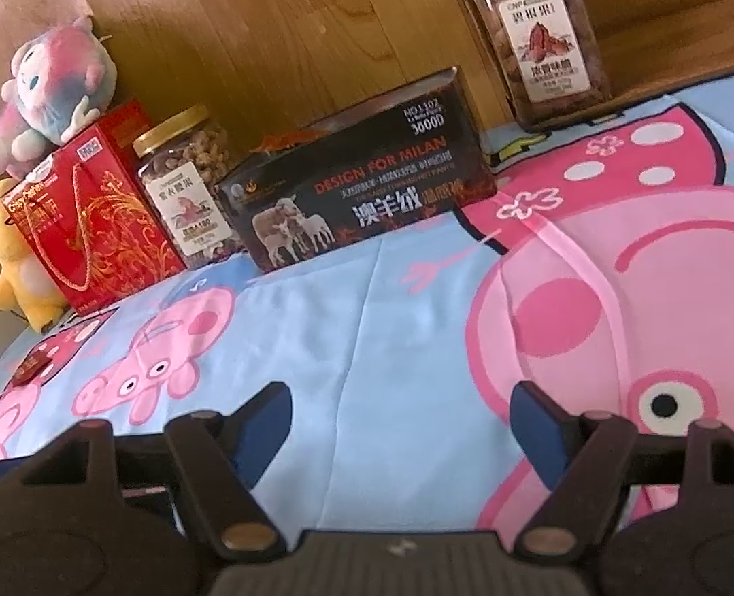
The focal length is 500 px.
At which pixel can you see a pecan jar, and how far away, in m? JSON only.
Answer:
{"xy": [542, 32], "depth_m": 0.372}

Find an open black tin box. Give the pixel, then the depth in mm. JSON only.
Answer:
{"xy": [362, 181], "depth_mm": 350}

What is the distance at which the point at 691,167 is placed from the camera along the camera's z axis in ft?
0.811

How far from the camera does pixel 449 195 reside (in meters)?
0.344

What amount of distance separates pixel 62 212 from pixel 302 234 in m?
0.340

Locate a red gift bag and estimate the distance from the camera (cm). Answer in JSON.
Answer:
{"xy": [93, 222], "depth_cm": 51.7}

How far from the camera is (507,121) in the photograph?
0.499 m

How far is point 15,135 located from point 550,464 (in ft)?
2.121

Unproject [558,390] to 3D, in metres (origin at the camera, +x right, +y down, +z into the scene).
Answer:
(0.072, 0.036, 0.180)

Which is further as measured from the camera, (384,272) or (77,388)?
(77,388)

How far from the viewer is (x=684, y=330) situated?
169 mm

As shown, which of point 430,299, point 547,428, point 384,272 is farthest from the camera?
point 384,272

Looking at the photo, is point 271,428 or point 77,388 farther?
point 77,388

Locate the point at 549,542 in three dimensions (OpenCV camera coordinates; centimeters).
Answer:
(2.2, 3.1, 5.5)

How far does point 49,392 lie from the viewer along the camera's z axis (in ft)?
1.383

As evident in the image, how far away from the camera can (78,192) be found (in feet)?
1.571

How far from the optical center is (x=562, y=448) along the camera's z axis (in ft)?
0.307

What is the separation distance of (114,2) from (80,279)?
13.80 inches

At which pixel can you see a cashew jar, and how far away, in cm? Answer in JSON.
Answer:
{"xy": [188, 185], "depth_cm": 47.3}

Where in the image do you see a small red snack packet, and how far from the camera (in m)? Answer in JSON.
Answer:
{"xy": [35, 367], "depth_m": 0.504}

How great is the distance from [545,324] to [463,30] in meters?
0.407

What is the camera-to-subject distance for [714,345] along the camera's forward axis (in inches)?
6.16
